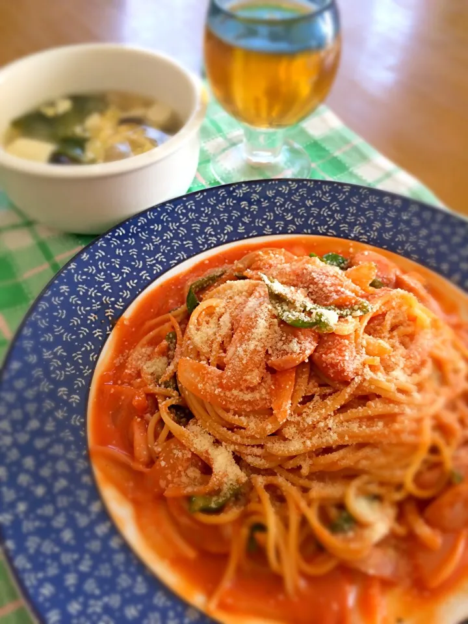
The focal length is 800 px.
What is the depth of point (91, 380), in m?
0.363
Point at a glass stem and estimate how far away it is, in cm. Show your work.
Position in the image: (262, 145)
Endpoints: (245, 152), (284, 136)
Size in pixels = sqrt((284 - 245)^2 + (152 - 136)^2) = 42 px
Actual size: about 2.6 cm
Distance from the camera = focal length * actual size / size in pixels = 800 * 2.6 / 42 = 49.5 cm
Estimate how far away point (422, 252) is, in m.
0.369
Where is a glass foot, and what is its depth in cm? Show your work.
Position in the image: (258, 171)
Endpoints: (211, 167), (310, 162)
Size in pixels = sqrt((310 - 211)^2 + (167 - 162)^2) = 99 px
Actual size: about 6.0 cm
Distance from the camera = focal length * actual size / size in pixels = 800 * 6.0 / 99 = 48.5 cm
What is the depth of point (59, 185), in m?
0.407
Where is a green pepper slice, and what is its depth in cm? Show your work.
Position in the image: (200, 286)
Endpoints: (186, 306), (221, 269)
Size in pixels = sqrt((221 - 186)^2 + (306 - 269)^2) = 51 px
Actual size: about 2.5 cm
Distance from the camera = focal length * actual size / size in pixels = 800 * 2.5 / 51 = 39.2 cm
